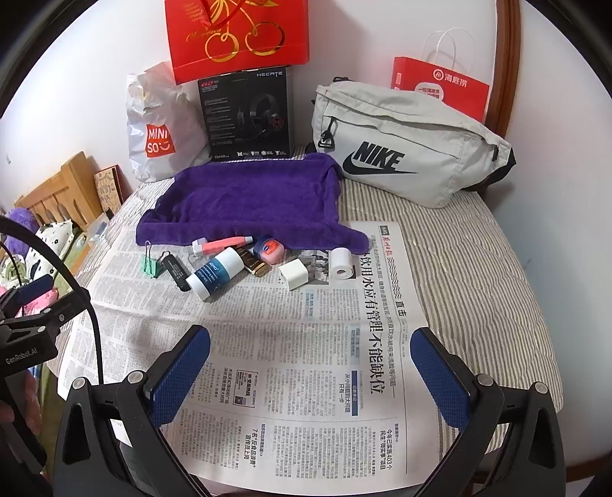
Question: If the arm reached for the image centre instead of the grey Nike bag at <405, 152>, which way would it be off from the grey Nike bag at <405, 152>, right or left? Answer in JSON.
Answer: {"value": "left"}

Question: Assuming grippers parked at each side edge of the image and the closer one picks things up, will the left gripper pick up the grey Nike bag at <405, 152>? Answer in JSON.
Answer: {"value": "no"}

